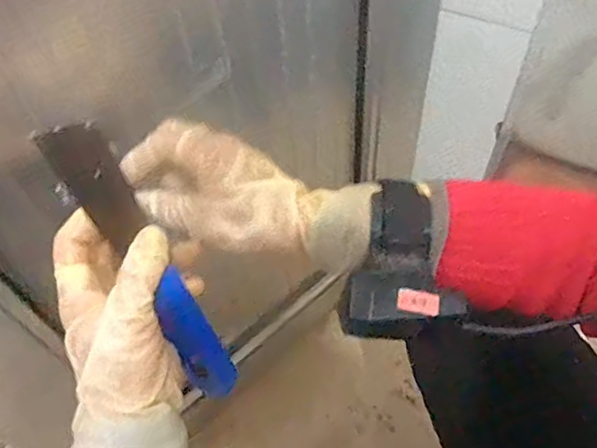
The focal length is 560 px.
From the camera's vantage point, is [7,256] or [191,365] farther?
[7,256]

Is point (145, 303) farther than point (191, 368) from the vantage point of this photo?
No

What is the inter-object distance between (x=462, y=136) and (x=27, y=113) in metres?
0.513

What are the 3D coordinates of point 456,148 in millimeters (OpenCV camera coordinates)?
(198, -94, 706)

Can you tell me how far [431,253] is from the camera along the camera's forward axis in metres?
0.324

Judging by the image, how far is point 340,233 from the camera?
329 millimetres

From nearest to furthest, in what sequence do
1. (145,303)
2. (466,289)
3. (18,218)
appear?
(145,303) < (466,289) < (18,218)

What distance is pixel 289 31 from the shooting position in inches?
17.83

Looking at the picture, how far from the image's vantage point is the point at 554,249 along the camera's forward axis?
320 mm

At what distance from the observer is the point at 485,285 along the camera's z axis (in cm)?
32.5

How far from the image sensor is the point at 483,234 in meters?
0.324

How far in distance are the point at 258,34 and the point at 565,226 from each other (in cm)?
25.6

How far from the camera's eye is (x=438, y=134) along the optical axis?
0.692m

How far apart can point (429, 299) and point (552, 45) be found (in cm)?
70.4

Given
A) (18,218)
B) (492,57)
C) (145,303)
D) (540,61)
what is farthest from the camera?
(540,61)

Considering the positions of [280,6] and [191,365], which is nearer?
[191,365]

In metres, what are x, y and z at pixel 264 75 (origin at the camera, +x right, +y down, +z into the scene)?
(-0.028, -0.121, 0.461)

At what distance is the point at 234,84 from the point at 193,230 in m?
0.158

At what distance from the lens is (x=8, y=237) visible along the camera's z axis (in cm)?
37.4

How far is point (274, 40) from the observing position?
446 millimetres

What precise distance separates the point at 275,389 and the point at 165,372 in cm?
54.9

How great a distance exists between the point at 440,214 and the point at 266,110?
214 mm

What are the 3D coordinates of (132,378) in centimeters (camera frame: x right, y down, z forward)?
(-8.4, 7.9, 28.6)
